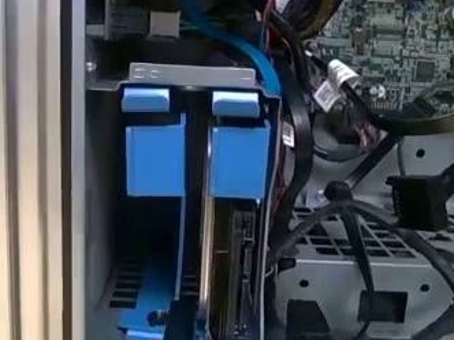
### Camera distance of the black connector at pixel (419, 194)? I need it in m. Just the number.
0.14

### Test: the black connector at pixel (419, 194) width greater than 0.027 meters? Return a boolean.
false

